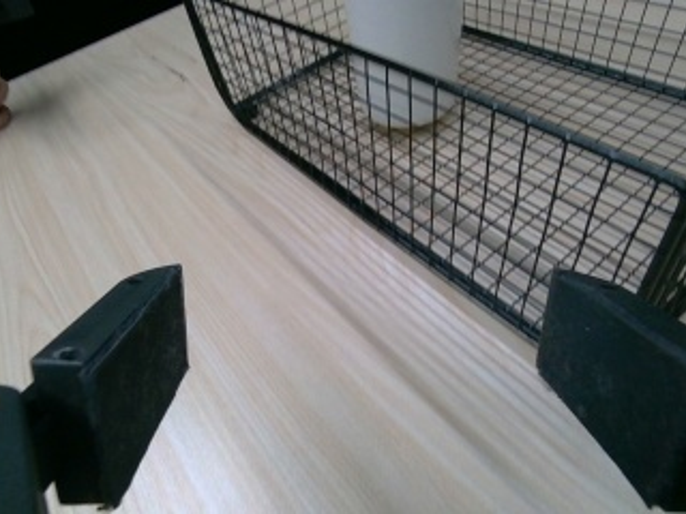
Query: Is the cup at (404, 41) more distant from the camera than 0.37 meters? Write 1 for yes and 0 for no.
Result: 0
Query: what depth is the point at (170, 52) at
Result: I'd say 48.5 centimeters.
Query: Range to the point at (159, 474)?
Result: Roughly 19.2 centimeters.
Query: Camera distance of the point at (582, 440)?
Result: Approximately 18.1 centimeters.
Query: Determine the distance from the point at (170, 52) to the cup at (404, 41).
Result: About 32.6 centimeters, straight-line.
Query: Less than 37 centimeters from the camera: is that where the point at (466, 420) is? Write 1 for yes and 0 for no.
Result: 1
